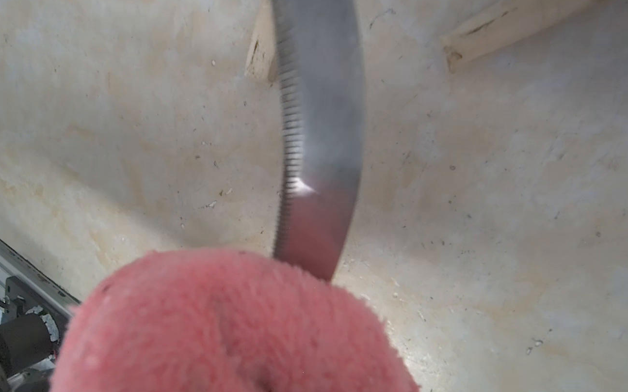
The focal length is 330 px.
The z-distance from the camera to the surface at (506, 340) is twenty-four centimetres.
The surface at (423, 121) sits twenty-three centimetres from the camera.
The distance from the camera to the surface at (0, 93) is thirty-seven centimetres.
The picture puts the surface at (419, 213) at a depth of twenty-four centimetres.
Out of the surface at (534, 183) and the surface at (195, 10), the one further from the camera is the surface at (195, 10).
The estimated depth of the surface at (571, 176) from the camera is twenty-two centimetres.
